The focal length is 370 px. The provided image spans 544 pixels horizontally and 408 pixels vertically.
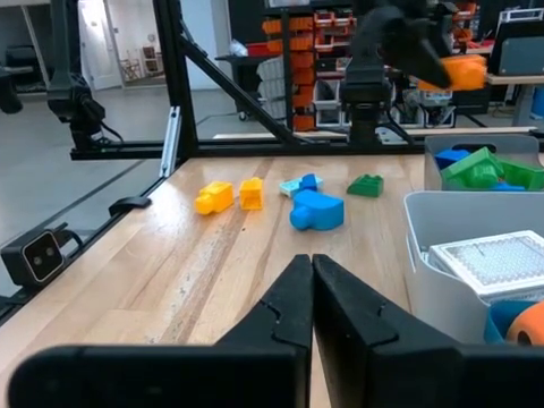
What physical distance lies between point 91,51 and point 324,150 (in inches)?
191.20

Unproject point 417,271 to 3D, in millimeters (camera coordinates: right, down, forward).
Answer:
(110, 51, 278)

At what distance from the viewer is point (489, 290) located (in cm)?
24.8

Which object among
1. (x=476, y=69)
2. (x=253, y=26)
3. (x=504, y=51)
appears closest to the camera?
(x=476, y=69)

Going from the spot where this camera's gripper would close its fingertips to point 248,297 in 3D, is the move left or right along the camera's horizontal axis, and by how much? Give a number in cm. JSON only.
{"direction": "left", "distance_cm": 3.3}

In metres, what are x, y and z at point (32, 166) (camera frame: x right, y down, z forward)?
(-2.279, -0.361, 3.483)

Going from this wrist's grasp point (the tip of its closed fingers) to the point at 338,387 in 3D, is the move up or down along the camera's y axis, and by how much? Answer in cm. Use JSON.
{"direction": "down", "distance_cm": 1.9}

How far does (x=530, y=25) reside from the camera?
6.541 feet

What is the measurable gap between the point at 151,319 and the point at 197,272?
76mm

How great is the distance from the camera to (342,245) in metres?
0.43

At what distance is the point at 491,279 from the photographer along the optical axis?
0.26 meters

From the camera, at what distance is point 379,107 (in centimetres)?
69.0

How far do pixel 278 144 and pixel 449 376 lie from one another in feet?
2.46

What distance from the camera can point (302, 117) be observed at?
2.87 metres

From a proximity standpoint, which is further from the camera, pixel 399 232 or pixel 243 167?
pixel 243 167

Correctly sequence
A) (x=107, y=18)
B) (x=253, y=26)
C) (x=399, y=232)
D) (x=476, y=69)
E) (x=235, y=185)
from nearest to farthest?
1. (x=476, y=69)
2. (x=399, y=232)
3. (x=235, y=185)
4. (x=253, y=26)
5. (x=107, y=18)

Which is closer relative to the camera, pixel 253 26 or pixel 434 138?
pixel 434 138

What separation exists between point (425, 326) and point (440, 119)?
7.976 feet

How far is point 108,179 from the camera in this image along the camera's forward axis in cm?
303.8

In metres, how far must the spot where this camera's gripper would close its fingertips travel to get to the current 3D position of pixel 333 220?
0.36

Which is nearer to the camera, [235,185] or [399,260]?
[399,260]

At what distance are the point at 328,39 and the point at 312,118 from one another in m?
0.54

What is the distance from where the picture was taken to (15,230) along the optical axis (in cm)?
234.0

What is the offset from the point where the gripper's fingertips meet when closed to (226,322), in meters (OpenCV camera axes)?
(-0.052, 0.087, 0.220)

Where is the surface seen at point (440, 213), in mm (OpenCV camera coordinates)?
(160, 9, 349)

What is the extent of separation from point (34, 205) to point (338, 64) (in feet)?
7.84

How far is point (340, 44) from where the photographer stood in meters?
2.44
